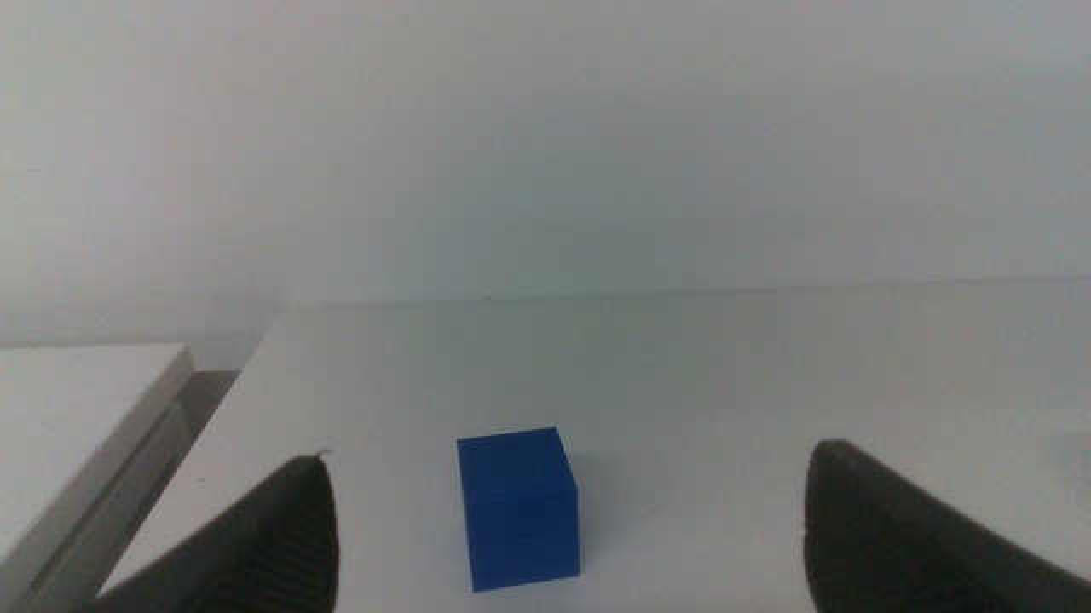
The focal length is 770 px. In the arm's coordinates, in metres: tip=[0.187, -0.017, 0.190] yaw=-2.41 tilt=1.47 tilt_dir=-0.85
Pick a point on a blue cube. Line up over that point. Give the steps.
Blue cube: pixel (513, 465)
Where the gripper would land: below the image
Error right in the image ≈ -0.016 m
Error up in the image ≈ 0.186 m
Image right, in the arm's axes = (cos(yaw), sin(yaw)) = (cos(-2.41), sin(-2.41)) = (-0.744, -0.668)
Image up, in the arm's axes = (-sin(yaw), cos(yaw)) = (0.668, -0.744)
Move = error right × image right + error up × image up = -0.016 × (-0.744, -0.668) + 0.186 × (0.668, -0.744) = (0.136, -0.128) m
New position = tip + move = (0.187, -0.017) + (0.136, -0.128) = (0.323, -0.145) m
Length of the move = √(0.136² + (-0.128)²) = 0.187 m
Lined up already (within 0.02 m)? 0.187 ≥ 0.02, so no
